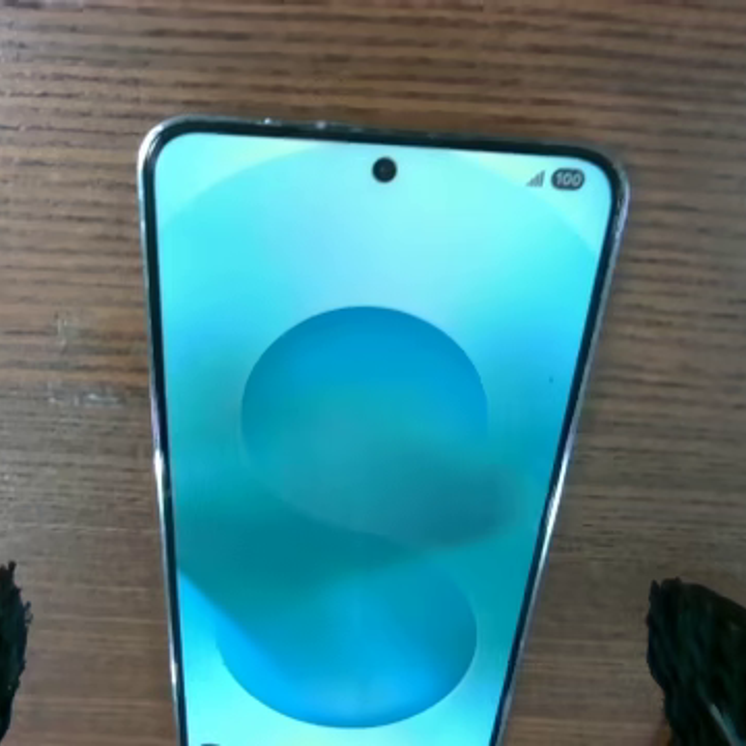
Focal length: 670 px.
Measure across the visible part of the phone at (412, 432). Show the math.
True span ≈ 7.3 cm
Edge pixels: (156, 432), (570, 432)
Span in the image = 570 − 156 = 414 px
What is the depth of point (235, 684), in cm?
14.4
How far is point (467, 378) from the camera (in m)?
0.112
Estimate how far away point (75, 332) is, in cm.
11.6
